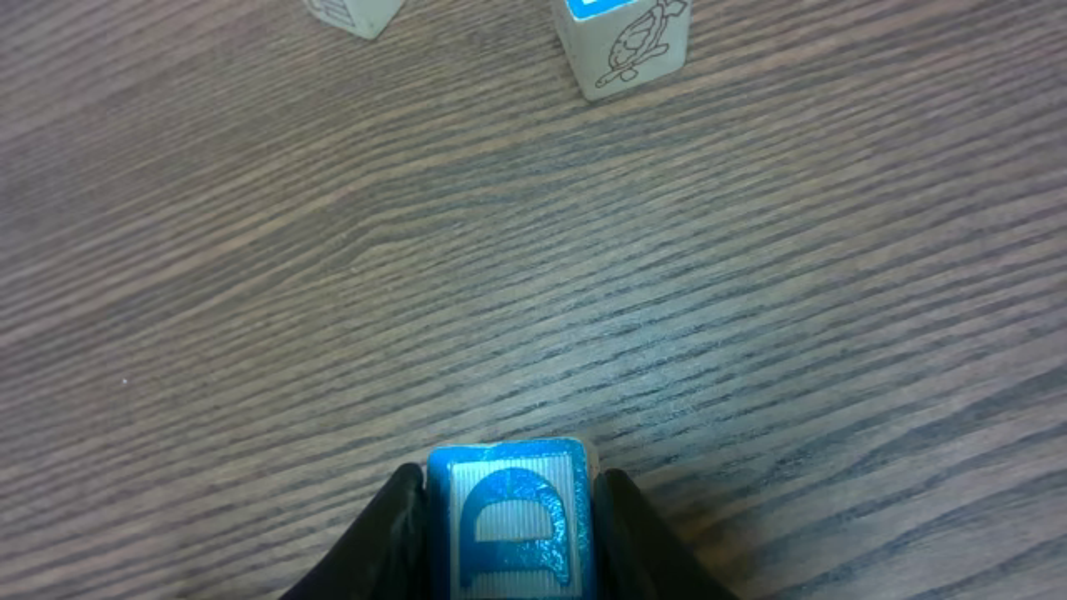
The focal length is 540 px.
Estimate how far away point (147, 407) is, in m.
0.149
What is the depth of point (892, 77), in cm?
14.1
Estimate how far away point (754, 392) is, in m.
0.122
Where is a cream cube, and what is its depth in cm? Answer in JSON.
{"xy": [624, 35], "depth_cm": 13.6}
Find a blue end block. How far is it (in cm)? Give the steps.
Location: (505, 489)
Opposite edges: (432, 525), (590, 517)
Size in the image = √((590 − 432)² + (525 − 517)²) = 158 px
Real size ≈ 2.5 cm
Distance from the camera = focal length × real size ÷ size in the image = 540 × 2.5 ÷ 158 = 8.5 cm
